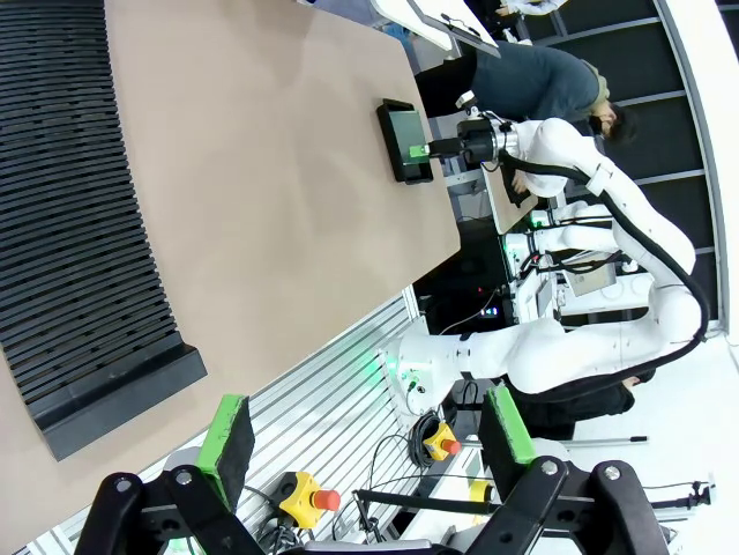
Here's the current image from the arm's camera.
Tell me the distance from the camera to the spot at (343, 310). Answer: 0.66m
distance from camera to the spot at (52, 402)? Answer: 0.27m
What's the depth of the spot at (62, 20) in this frame? Answer: 0.28m
How far does the spot at (201, 115) lie from the point of view of this shot? Answer: 0.47m
Give me the range from the camera to the spot at (360, 380). Answer: 0.91m
How far is the spot at (676, 34) from me, looking through this camera? Answer: 2.89m
depth of the spot at (255, 511) Answer: 0.62m
